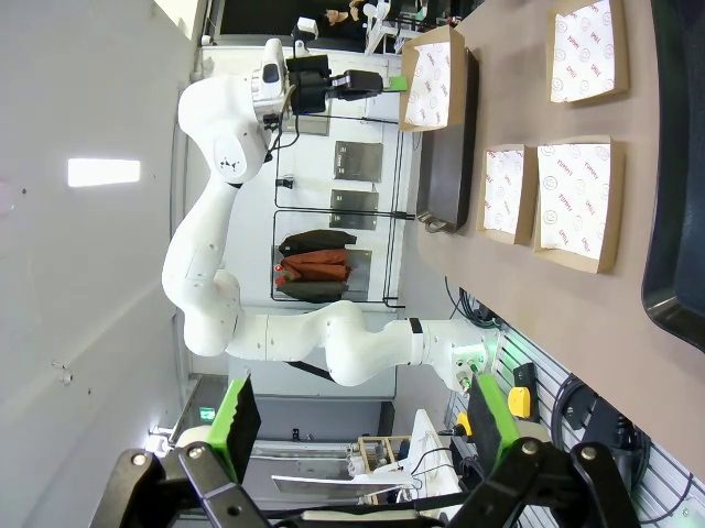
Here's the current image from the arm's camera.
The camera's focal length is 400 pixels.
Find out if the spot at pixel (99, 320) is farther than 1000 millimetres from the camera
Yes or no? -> Yes.
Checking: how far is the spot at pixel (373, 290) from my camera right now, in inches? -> Estimated at 181.3 inches.
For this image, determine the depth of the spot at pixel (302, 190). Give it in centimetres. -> About 440.9 centimetres from the camera.
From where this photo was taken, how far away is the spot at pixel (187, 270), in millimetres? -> About 658 millimetres.
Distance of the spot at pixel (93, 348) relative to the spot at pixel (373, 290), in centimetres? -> Around 307.2 centimetres, point to point.
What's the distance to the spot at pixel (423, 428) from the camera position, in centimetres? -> The depth is 118.2 centimetres.
